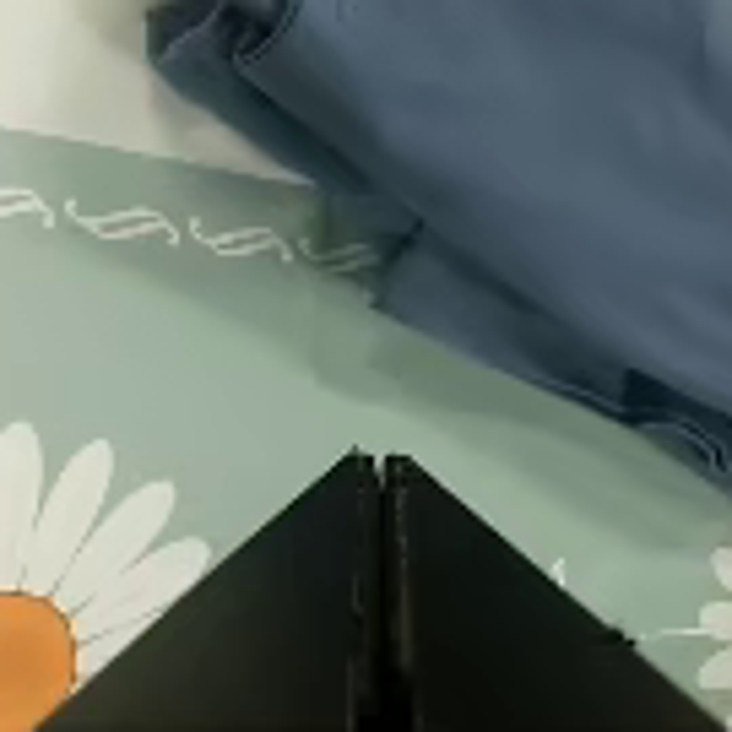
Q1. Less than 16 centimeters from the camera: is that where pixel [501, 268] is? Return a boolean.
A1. false

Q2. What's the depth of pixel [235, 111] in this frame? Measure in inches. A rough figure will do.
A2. about 14 inches

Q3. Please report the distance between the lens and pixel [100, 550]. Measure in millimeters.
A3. about 335 millimeters

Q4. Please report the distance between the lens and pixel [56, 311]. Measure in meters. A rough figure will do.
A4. about 0.33 meters

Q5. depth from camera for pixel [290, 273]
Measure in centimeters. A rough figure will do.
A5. about 36 centimeters

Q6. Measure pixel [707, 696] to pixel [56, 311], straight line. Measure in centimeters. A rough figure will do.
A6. about 28 centimeters

